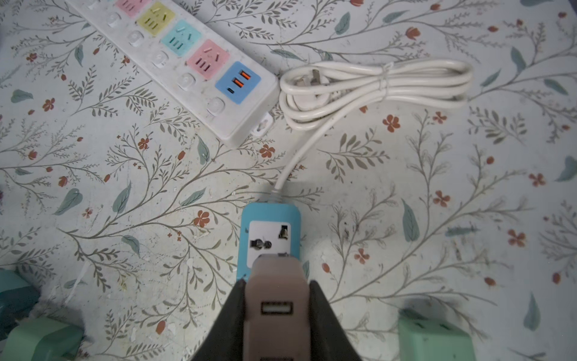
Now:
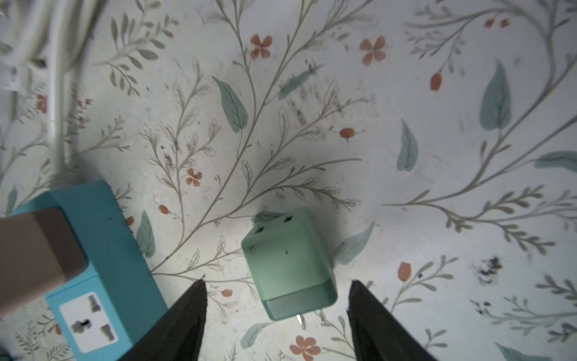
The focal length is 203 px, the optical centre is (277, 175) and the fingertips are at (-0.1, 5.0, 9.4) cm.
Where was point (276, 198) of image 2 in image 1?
[424, 303]
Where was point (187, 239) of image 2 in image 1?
[336, 301]
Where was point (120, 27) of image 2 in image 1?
[348, 139]
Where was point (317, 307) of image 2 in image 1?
out of view
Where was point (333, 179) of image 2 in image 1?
[472, 309]
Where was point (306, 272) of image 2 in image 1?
out of view
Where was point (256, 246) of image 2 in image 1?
[429, 340]
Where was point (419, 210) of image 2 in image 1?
out of view
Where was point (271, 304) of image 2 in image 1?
out of view
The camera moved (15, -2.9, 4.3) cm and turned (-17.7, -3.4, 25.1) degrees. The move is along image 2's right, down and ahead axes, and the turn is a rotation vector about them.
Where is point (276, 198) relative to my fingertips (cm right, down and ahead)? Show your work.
Match in image 1: (424, 303)
Lens distortion: small
Without the rotation = (424, 303) rotated by (17.7, 3.4, -25.1) degrees = (455, 163)
Shift in x = 455 - 276 = 179 px
Pixels from centre = 455 - 277 = 178 px
Depth = (focal length * move right - pixels from centre * move ahead) / shift = (203 * 15 - 178 * 4.3) / 179 = (3045 - 765.4) / 179 = 2279.6 / 179 = 12.7 cm
Right of the camera = (x - centre x) * depth / focal length = (276 - 277) * 12.7 / 203 = -0.1 cm
Down from the camera = (y - centre y) * depth / focal length = (198 - 175) * 12.7 / 203 = 1.4 cm
From the fingertips = (right, down, depth) - fingertips = (-0.1, 1.4, 12.7) - (-0.1, 5.0, 9.4) = (0.0, -3.6, 3.3) cm
Is that point where the fingertips would close? no
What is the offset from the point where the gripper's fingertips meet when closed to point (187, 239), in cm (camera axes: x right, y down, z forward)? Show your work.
Match in image 1: (336, 301)
Lens distortion: small
Without the rotation = (336, 301) rotated by (17.7, 3.4, -25.1) degrees = (373, 195)
Shift in x = 373 - 187 = 186 px
Pixels from centre = 373 - 277 = 96 px
Depth = (focal length * move right - pixels from centre * move ahead) / shift = (203 * 15 - 96 * 4.3) / 186 = (3045 - 412.8) / 186 = 2632.2 / 186 = 14.2 cm
Right of the camera ≈ -6.3 cm
Down from the camera ≈ 4.2 cm
From the fingertips = (right, down, depth) - fingertips = (-6.3, 4.2, 14.2) - (-0.1, 5.0, 9.4) = (-6.2, -0.8, 4.8) cm
Is that point where the fingertips would close? no
